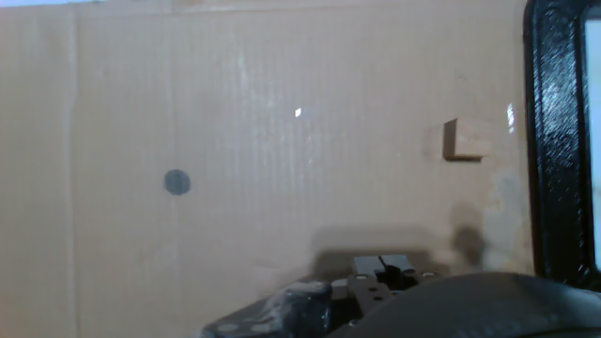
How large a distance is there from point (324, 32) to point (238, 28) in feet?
0.143

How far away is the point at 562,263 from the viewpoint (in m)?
0.203

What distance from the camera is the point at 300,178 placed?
0.216 m

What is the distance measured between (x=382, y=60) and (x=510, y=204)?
0.097m

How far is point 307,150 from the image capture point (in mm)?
216

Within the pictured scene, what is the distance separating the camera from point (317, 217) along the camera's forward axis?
215mm

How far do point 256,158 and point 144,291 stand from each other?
0.087 metres

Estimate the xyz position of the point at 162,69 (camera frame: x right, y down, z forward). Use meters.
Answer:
(-0.073, -0.052, 0.217)

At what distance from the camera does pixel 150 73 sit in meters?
0.217

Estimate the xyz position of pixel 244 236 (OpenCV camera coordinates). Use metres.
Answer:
(-0.031, 0.033, 0.215)

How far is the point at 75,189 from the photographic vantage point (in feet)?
0.709

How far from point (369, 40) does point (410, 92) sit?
0.034 metres

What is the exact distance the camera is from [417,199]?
0.707 ft

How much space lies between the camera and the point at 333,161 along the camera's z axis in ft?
0.708

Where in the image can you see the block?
(466,141)
